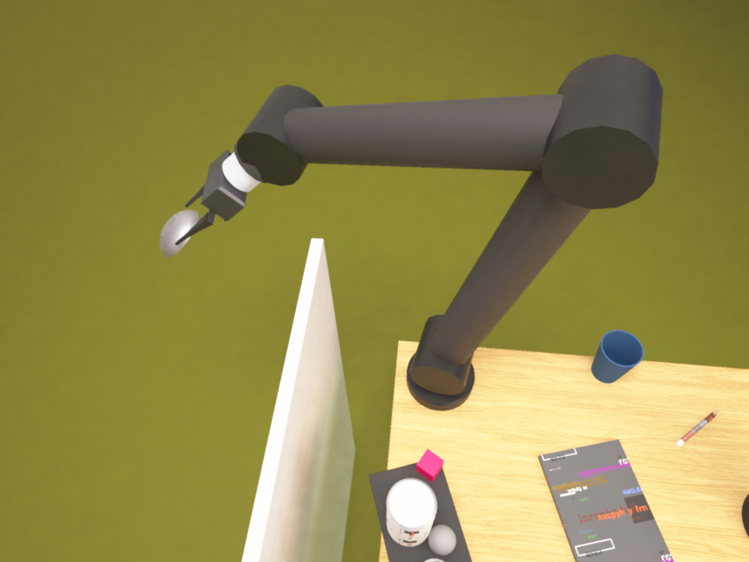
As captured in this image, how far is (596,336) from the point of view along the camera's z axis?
82.18 inches

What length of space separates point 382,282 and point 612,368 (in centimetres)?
128.9

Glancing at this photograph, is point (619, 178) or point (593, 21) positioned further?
point (593, 21)

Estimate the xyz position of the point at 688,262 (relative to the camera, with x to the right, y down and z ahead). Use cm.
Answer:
(130.1, -7.7, 227.7)

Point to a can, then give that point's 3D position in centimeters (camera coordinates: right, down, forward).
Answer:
(410, 511), at (4.7, 29.8, 70.9)

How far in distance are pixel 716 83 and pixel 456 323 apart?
2.908 meters

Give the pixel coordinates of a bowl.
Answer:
(176, 231)

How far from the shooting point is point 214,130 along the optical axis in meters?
2.804

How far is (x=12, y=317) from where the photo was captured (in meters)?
2.186

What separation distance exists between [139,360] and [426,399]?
1.412 m

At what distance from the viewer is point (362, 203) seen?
2.501m

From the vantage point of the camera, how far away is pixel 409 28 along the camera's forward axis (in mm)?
3299

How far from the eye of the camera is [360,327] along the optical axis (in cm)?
213.1

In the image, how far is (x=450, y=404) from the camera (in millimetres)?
1055

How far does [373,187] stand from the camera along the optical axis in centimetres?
255.4

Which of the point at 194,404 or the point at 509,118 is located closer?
the point at 509,118

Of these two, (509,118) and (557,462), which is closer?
(509,118)

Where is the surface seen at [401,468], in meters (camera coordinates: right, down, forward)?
(0.043, 0.294, 0.860)

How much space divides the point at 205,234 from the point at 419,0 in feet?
7.069
